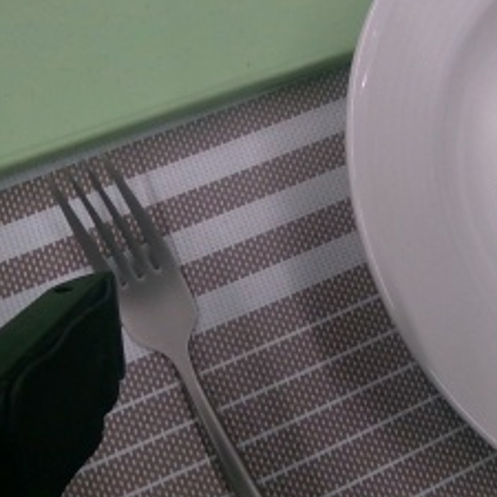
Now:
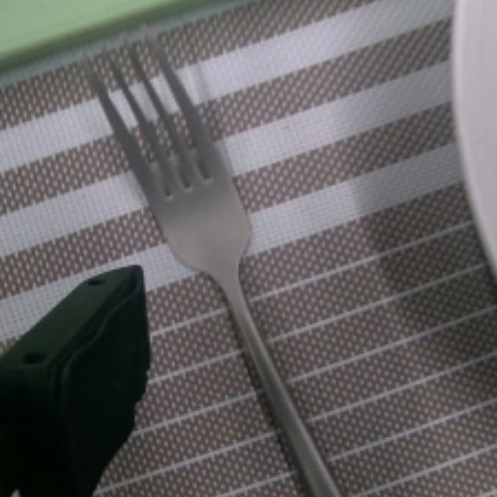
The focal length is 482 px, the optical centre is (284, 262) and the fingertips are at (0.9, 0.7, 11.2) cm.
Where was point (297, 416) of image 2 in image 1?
[248, 477]
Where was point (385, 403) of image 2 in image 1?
[327, 458]
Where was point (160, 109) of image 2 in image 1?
[113, 212]
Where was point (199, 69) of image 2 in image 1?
[148, 177]
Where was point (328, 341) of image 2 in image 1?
[272, 405]
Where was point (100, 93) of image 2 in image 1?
[61, 201]
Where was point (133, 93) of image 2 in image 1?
[90, 200]
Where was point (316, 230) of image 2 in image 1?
[255, 307]
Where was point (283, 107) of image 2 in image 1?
[221, 205]
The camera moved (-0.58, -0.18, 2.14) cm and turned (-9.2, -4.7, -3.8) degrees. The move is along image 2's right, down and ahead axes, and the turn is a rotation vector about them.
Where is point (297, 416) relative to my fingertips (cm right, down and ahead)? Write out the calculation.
In image 1: (248, 477)
Lens distortion: small
Corrected for the turn = (248, 477) rotated by (9.2, 4.7, 3.8) degrees = (278, 388)
Shift in y = 388 - 416 = -28 px
Pixels from centre = 388 - 262 = 126 px
Depth = (focal length * move down - pixels from centre * move ahead) / shift = (482 * (-0.18) - 126 * 2.14) / (-28) = (-86.76 - 269.64) / (-28) = -356.4 / (-28) = 12.7 cm
Right of the camera = (x - centre x) * depth / focal length = (297 - 284) * 12.7 / 482 = 0.3 cm
Down from the camera = (y - centre y) * depth / focal length = (416 - 262) * 12.7 / 482 = 4.1 cm
Offset = (right, down, depth) - fingertips = (0.3, 4.1, 12.7) - (0.9, 0.7, 11.2) = (-0.6, 3.4, 1.5) cm
If I closed now, would that point be between the fingertips? no
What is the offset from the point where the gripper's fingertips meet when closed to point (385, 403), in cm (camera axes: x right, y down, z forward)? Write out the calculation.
In image 1: (327, 458)
Lens distortion: small
Corrected for the turn = (327, 458) rotated by (9.2, 4.7, 3.8) degrees = (354, 378)
Shift in x = 354 - 385 = -31 px
Pixels from centre = 354 - 284 = 70 px
Depth = (focal length * move right - pixels from centre * move ahead) / shift = (482 * (-0.58) - 70 * 2.14) / (-31) = (-279.56 - 149.8) / (-31) = -429.36 / (-31) = 13.9 cm
Right of the camera = (x - centre x) * depth / focal length = (385 - 284) * 13.9 / 482 = 2.9 cm
Down from the camera = (y - centre y) * depth / focal length = (403 - 262) * 13.9 / 482 = 4.1 cm
Offset = (right, down, depth) - fingertips = (2.9, 4.1, 13.9) - (0.9, 0.7, 11.2) = (2.0, 3.4, 2.7) cm
If I closed now, would that point be between the fingertips? no
